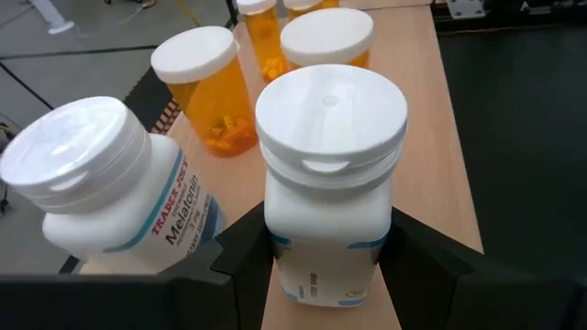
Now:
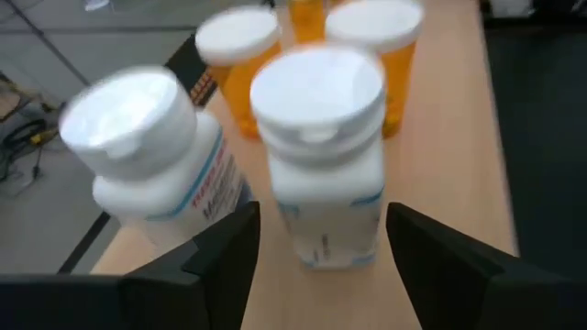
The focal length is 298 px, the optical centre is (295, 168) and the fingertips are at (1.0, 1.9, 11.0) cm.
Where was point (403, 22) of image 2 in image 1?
[356, 31]
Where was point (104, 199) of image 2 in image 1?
[55, 235]
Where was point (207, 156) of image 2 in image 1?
[166, 181]
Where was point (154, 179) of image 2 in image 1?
[108, 209]
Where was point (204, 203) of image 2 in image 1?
[166, 228]
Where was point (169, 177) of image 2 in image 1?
[124, 206]
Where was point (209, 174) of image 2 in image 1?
[170, 199]
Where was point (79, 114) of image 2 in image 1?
[16, 151]
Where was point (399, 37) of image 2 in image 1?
[353, 45]
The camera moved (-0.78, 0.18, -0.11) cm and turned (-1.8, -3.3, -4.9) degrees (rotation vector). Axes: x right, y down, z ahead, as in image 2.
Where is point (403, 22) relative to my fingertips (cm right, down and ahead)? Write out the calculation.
Same point in image 1: (356, 31)
Lens distortion: small
Without the rotation = (356, 31) rotated by (1.8, 3.3, 4.9) degrees = (387, 24)
Disparity in x = 387 - 403 = -16 px
Pixels from centre = 387 - 295 = 92 px
Depth = (focal length * move right - pixels from centre * move ahead) / disparity = (298 * (-0.78) - 92 * (-0.11)) / (-16) = (-232.44 - (-10.12)) / (-16) = -222.32 / (-16) = 13.9 cm
Right of the camera = (x - centre x) * depth / focal length = (403 - 295) * 13.9 / 298 = 5.0 cm
Down from the camera = (y - centre y) * depth / focal length = (22 - 168) * 13.9 / 298 = -6.8 cm
From the fingertips = (right, down, depth) - fingertips = (5.0, -6.8, 13.9) - (1.0, 1.9, 11.0) = (4.0, -8.7, 2.9) cm
Between the fingers? no
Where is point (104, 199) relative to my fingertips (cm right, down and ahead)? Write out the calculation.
Same point in image 1: (55, 235)
Lens distortion: small
Without the rotation = (55, 235) rotated by (1.8, 3.3, 4.9) degrees = (79, 204)
Disparity in x = 79 - 104 = -25 px
Pixels from centre = 79 - 295 = -216 px
Depth = (focal length * move right - pixels from centre * move ahead) / disparity = (298 * (-0.78) - (-216) * (-0.11)) / (-25) = (-232.44 - 23.76) / (-25) = -256.2 / (-25) = 10.2 cm
Right of the camera = (x - centre x) * depth / focal length = (104 - 295) * 10.2 / 298 = -6.5 cm
Down from the camera = (y - centre y) * depth / focal length = (199 - 168) * 10.2 / 298 = 1.1 cm
From the fingertips = (right, down, depth) - fingertips = (-6.5, 1.1, 10.2) - (1.0, 1.9, 11.0) = (-7.5, -0.8, -0.8) cm
Between the fingers? no
